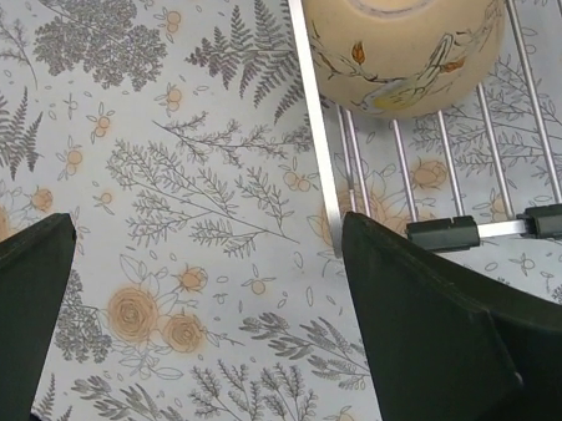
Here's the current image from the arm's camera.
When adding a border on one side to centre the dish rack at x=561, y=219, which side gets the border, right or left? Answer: right
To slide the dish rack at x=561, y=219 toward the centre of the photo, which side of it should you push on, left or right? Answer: right
